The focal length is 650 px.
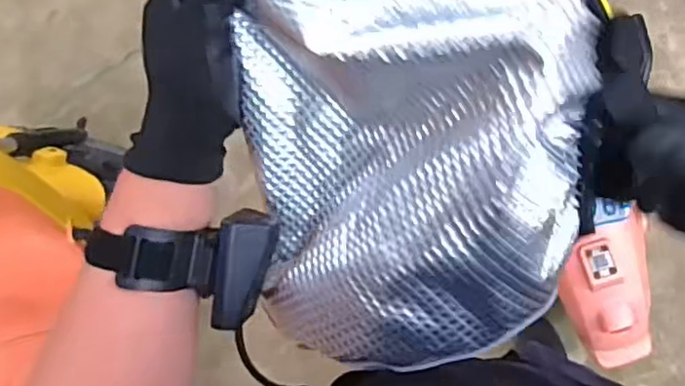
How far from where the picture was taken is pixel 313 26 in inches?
12.44

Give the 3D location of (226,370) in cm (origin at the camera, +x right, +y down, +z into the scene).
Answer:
(-23.6, 36.8, 145.2)

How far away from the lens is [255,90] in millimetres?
408

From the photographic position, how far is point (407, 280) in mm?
349

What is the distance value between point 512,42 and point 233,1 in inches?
6.78

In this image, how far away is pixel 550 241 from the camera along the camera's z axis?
1.084 ft

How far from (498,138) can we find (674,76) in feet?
4.955

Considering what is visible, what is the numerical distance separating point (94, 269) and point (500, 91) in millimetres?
258

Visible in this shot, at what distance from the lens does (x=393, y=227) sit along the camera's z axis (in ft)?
1.129

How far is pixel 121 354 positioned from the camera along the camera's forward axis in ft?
1.284

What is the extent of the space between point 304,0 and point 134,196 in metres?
0.165

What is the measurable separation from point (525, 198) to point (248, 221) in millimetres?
180

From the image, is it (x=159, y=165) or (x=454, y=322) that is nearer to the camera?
(x=454, y=322)

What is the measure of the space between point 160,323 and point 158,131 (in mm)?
114

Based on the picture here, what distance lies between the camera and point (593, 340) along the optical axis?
1129mm

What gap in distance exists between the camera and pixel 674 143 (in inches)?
11.33

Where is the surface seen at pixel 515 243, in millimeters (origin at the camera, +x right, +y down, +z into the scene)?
(84, 24, 308)

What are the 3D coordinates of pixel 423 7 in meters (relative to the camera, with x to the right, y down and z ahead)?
(0.042, -0.095, 0.318)

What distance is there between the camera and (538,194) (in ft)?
1.007
